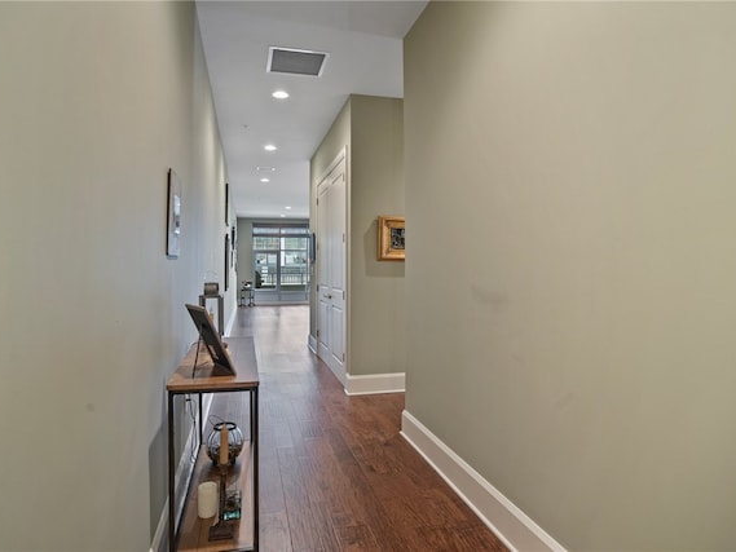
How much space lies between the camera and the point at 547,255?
1724 mm

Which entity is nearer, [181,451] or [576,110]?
[576,110]

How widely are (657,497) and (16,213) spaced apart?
5.64 ft

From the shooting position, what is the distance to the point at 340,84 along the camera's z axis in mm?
4016

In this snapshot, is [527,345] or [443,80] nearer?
[527,345]

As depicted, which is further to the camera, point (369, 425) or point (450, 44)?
point (369, 425)

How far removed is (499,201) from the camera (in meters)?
2.04

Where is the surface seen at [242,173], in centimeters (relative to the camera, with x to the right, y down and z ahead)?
(-236, -192, 790)

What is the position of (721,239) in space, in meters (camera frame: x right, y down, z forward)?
(0.90, -0.09, 1.12)

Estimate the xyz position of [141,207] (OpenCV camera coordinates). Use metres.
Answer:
(-0.79, -0.24, 1.45)

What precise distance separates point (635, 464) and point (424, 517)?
113cm

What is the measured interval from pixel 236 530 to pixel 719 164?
213cm

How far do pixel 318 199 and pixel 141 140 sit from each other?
180 inches

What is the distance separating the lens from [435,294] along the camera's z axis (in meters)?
2.70

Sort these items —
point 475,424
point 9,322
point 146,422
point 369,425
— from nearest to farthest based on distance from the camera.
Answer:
point 9,322 → point 146,422 → point 475,424 → point 369,425

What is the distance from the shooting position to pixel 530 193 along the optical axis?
182 cm

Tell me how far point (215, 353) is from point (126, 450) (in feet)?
1.77

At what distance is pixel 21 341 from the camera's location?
675 millimetres

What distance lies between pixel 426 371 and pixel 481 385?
68 cm

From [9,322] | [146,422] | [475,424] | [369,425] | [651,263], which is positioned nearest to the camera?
[9,322]

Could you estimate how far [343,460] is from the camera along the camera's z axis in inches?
108

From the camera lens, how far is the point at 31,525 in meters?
0.71

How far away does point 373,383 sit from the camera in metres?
4.29
